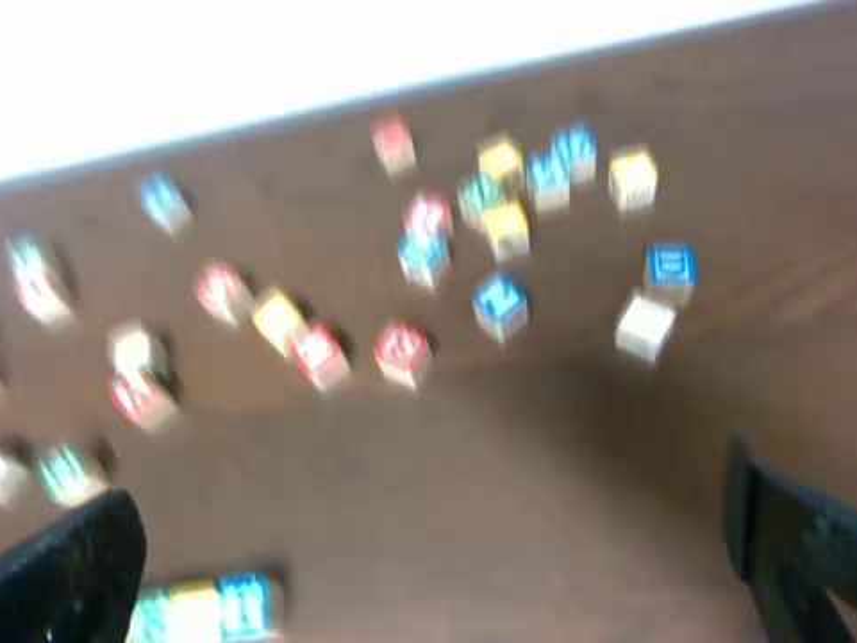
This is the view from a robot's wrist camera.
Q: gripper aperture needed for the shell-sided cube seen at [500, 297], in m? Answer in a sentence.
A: The shell-sided cube seen at [500, 297] measures 0.043 m across.
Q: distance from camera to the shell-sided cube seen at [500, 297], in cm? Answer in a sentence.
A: Along the camera's viewing axis, the shell-sided cube seen at [500, 297] is 43.4 cm out.
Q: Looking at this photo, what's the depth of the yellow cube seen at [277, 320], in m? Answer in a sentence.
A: The distance from the camera to the yellow cube seen at [277, 320] is 0.460 m.
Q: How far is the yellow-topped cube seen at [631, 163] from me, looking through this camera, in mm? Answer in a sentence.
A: From the viewpoint of this photo, the yellow-topped cube seen at [631, 163] is 482 mm away.
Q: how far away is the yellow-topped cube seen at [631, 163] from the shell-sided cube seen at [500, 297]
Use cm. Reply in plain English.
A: Straight-line distance, the shell-sided cube seen at [500, 297] to the yellow-topped cube seen at [631, 163]: 16.9 cm.
